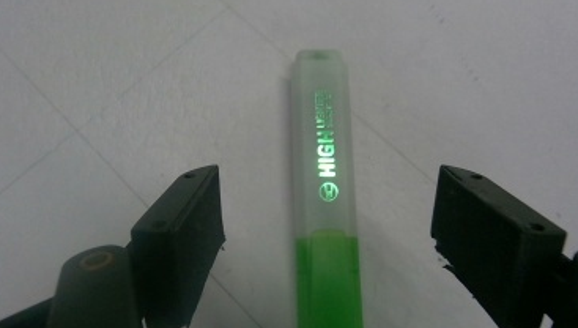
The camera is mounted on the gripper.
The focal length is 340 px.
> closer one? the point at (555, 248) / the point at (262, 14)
The point at (555, 248).
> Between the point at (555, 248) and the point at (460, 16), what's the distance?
About 150 millimeters.
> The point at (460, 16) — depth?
About 175 millimeters.
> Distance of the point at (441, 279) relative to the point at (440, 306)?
About 11 millimeters.
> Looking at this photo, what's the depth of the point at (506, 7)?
About 178 millimeters.
